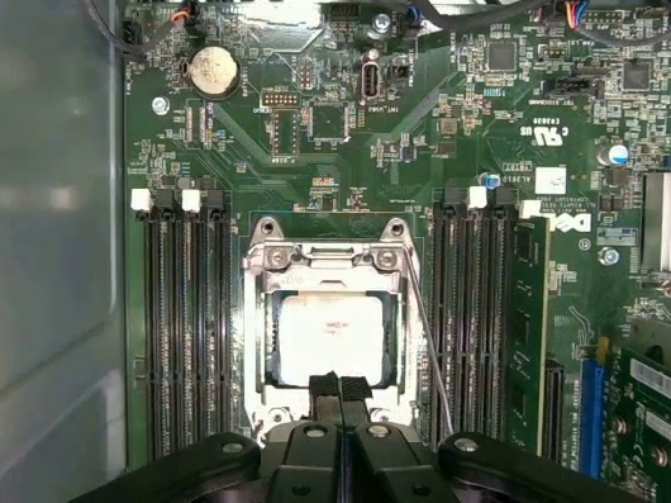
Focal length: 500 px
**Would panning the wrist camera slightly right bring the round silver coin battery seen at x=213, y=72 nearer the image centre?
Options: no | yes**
no

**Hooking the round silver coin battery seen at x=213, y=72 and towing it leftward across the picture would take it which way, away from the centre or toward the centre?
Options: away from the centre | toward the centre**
away from the centre

